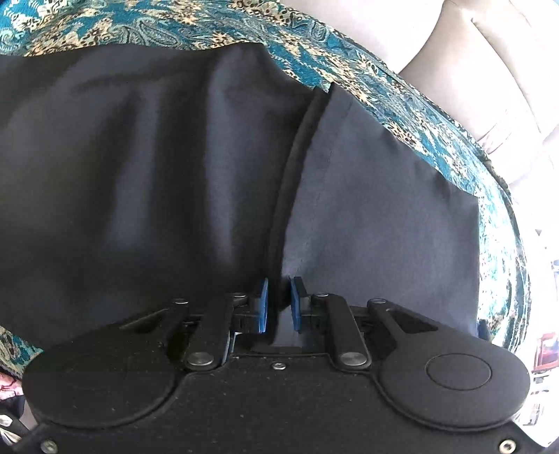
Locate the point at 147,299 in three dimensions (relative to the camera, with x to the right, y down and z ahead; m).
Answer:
(-0.072, 0.043, 0.126)

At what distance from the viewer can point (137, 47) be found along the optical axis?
151 mm

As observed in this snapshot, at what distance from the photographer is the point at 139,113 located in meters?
0.144

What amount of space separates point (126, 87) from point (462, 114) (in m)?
0.653

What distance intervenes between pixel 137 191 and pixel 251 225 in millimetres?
73

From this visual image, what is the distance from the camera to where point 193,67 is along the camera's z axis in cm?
16.9

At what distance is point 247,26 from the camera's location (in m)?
0.264

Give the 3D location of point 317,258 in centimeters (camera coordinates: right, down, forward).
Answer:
(2.6, 2.5, 16.9)

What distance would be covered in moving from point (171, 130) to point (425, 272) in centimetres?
23.7

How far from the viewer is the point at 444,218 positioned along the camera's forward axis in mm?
248

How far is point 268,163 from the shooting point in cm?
17.8

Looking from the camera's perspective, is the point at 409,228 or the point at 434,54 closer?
the point at 409,228

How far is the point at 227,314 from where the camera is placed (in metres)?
0.085

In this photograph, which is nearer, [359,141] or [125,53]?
[125,53]

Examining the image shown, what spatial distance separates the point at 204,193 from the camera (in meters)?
0.153

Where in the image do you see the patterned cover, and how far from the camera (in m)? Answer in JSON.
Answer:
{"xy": [349, 66], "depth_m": 0.325}

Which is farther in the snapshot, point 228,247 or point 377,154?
point 377,154

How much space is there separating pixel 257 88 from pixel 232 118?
40 millimetres
